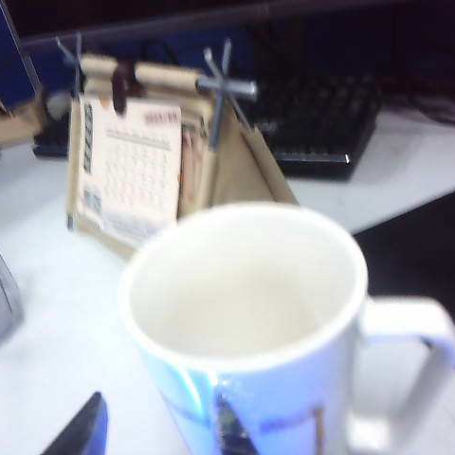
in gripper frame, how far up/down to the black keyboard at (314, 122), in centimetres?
Down by 5.1cm

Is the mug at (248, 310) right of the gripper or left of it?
Right

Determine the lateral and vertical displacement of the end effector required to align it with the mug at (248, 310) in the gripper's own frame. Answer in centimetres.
Right by 3.0cm, down by 5.1cm

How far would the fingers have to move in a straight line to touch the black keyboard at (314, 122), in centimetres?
36.9cm

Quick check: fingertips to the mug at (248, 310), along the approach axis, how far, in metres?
0.083m

